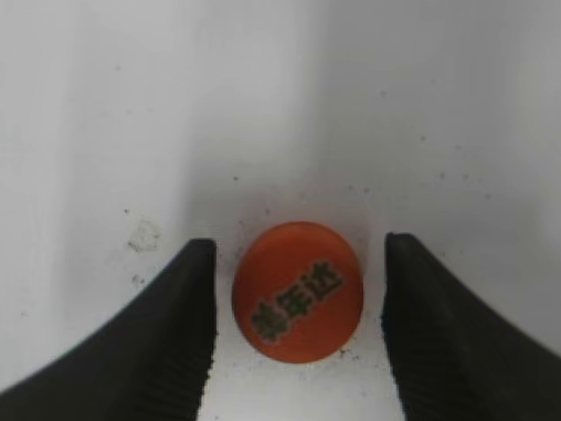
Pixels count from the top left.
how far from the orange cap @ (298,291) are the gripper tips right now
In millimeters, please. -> 13 millimeters.
